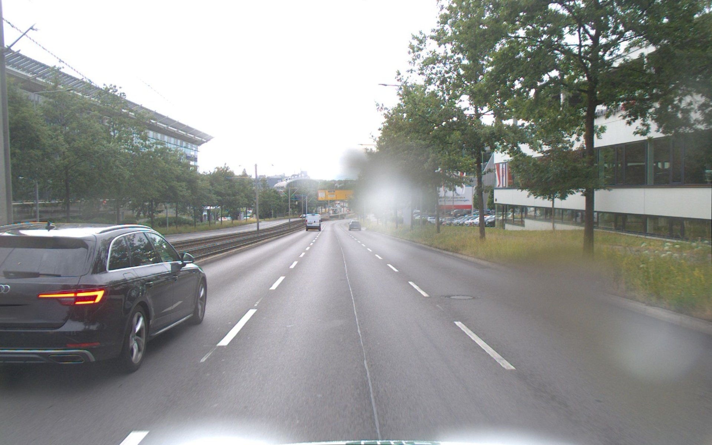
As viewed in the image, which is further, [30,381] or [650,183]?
[650,183]

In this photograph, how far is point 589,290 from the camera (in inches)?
486

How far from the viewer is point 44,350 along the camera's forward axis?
14.2ft

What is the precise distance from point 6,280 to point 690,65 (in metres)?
13.3

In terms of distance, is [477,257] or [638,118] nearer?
[638,118]

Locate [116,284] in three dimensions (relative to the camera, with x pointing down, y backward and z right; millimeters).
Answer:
(579, -5561, -2275)

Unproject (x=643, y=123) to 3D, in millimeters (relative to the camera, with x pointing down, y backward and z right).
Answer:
(-2473, -16290, 7651)

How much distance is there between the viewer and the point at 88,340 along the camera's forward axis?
14.7 feet

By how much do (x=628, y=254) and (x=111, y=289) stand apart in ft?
44.0

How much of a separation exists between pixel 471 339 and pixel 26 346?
17.2 ft

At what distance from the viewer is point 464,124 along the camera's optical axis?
86.6 feet

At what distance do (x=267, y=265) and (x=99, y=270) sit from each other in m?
14.6

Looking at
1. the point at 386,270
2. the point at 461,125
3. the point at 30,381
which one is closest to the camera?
the point at 30,381

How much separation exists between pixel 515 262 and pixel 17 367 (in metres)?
15.7

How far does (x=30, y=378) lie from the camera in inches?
168

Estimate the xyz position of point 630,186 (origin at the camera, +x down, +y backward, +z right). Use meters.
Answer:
(-1.83, -35.46, 15.93)

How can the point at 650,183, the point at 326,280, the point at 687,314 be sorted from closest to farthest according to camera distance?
the point at 687,314 → the point at 326,280 → the point at 650,183

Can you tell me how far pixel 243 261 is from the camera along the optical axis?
2180 cm

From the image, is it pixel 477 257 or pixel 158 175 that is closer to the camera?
pixel 477 257

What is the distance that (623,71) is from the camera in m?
15.4

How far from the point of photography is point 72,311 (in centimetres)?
456

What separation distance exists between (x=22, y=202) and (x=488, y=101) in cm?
4776

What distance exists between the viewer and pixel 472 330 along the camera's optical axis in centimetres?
840
